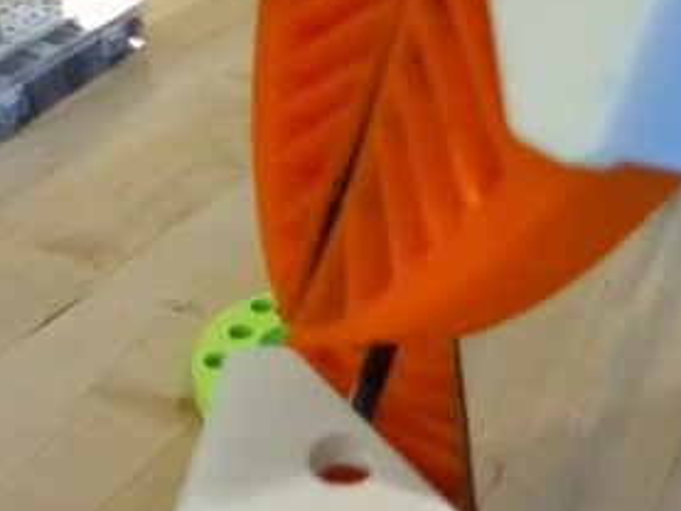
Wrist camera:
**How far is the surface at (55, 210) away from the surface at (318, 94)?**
It comes to 405 millimeters.

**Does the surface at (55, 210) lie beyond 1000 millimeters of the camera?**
No.

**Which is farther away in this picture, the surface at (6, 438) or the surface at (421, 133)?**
It would be the surface at (6, 438).

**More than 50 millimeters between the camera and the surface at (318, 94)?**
Yes.

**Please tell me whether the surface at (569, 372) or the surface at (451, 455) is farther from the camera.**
The surface at (569, 372).

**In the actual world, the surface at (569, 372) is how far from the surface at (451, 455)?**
My estimate is 306 millimeters.

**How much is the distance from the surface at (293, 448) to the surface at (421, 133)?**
34 millimeters or so.

